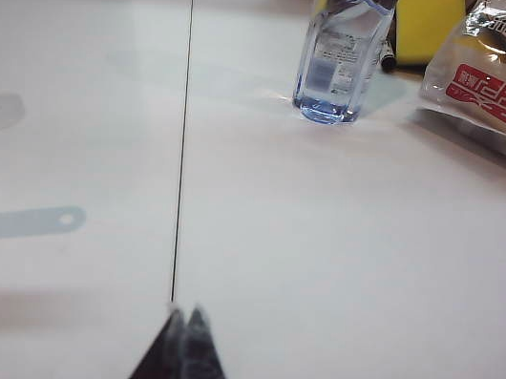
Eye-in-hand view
Question: What left-right shift would put the TCP in line with the snack packet near column 491, row 64 (mm)?
Answer: right 211

Question: Looking down the gripper's axis, how far ahead of the tips is the snack packet near column 491, row 64 (mm)?
Answer: 271

